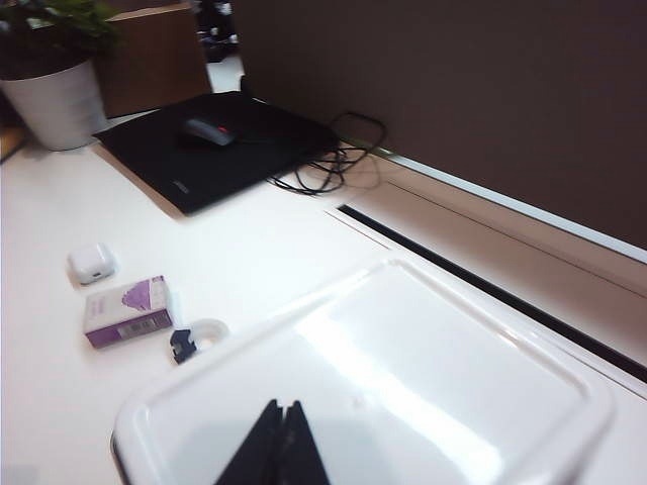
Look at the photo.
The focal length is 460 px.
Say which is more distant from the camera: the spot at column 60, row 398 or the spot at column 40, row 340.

The spot at column 40, row 340.

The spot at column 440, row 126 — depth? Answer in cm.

Approx. 54cm.

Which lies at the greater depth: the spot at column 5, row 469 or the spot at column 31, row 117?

The spot at column 31, row 117.

